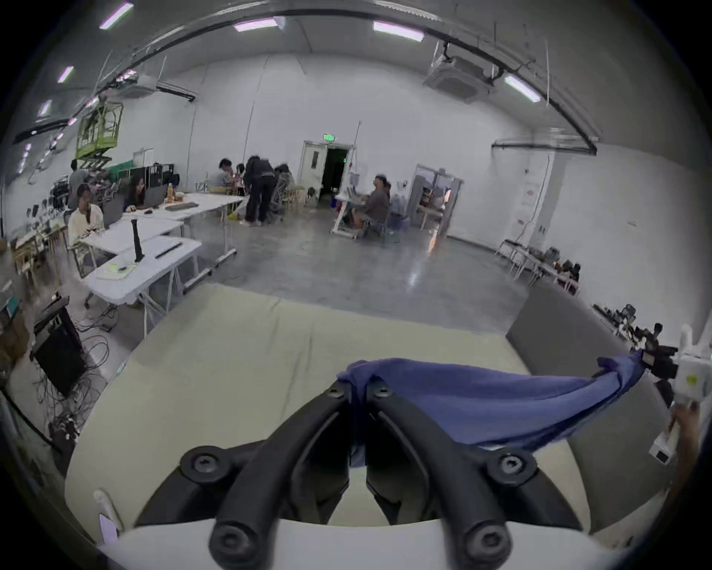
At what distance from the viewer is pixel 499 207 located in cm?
615.0

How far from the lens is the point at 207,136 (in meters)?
4.765

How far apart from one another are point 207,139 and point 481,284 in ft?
29.545

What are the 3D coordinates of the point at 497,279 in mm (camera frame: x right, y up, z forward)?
(3256, 147, 4164)

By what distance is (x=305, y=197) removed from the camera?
6.007 m

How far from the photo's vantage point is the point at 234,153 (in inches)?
205.91

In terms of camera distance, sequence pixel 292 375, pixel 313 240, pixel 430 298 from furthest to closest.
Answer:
pixel 313 240, pixel 430 298, pixel 292 375

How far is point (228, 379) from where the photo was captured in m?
0.609

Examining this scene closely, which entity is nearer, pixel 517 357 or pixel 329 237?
pixel 517 357

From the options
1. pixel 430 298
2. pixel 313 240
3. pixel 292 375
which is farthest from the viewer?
pixel 313 240

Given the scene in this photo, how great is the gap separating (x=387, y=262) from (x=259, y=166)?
9.543 ft

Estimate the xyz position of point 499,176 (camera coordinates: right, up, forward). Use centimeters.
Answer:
(500.7, 380.1, 563.2)

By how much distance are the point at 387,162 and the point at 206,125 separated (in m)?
6.367

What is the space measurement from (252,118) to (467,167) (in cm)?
709.0

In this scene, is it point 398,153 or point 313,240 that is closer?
point 313,240

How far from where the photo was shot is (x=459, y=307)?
2602 mm

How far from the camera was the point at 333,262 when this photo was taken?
2.920 m

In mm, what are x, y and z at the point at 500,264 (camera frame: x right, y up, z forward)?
(4580, 685, 5675)

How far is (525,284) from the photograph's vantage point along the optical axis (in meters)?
4.463

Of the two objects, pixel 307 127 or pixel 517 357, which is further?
pixel 307 127

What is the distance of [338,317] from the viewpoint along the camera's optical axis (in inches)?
42.08

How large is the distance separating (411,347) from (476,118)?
7.798m

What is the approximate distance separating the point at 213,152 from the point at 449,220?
8414 millimetres
